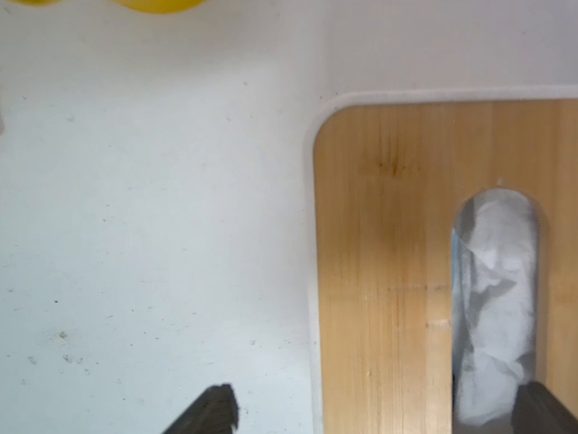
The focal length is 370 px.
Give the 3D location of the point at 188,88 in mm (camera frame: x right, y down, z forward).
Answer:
(-48, -62, 203)

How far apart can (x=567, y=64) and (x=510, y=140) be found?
0.106 m

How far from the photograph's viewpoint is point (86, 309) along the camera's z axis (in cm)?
25.6

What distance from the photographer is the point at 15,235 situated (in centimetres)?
25.2

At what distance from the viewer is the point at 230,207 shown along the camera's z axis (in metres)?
0.217

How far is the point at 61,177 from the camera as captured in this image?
23.5 cm

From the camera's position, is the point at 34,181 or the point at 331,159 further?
the point at 34,181

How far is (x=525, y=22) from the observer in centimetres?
15.4

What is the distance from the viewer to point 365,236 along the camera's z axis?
0.111m

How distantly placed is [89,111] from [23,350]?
14.7 centimetres

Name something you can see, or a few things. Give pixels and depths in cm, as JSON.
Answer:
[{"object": "table", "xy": [81, 265], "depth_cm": 24.8}]

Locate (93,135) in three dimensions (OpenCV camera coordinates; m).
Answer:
(-0.097, -0.041, 0.223)

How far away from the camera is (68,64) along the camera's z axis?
215 millimetres

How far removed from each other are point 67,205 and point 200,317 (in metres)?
0.092

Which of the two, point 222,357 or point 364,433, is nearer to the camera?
point 364,433

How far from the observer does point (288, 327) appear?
0.231 m

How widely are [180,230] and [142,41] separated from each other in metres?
0.093

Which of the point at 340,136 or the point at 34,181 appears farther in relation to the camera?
the point at 34,181
